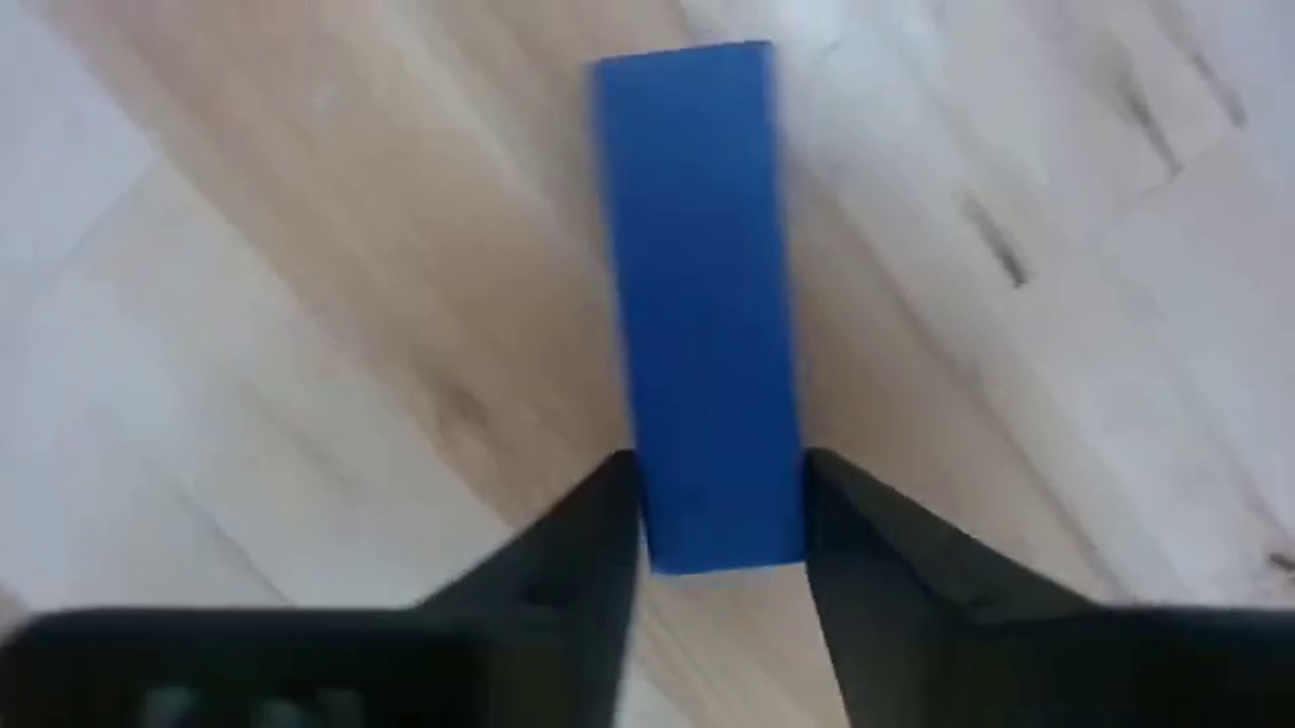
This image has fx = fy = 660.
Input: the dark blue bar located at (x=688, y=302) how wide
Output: 2.4 cm.
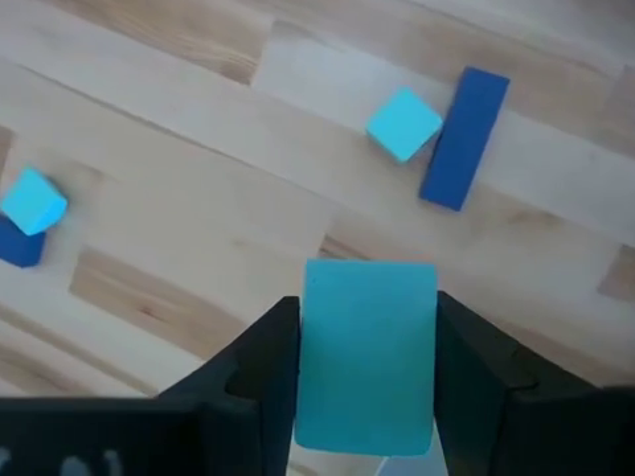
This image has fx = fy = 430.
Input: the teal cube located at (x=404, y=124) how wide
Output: 3.3 cm.
